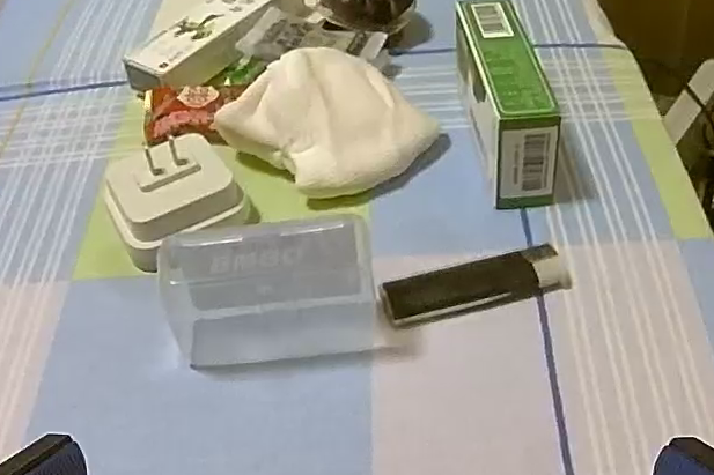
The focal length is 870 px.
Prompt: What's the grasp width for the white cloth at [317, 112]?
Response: The white cloth at [317, 112] is roughly 85 mm across.

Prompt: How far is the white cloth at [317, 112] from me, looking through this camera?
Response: Along the camera's viewing axis, the white cloth at [317, 112] is 435 mm out.

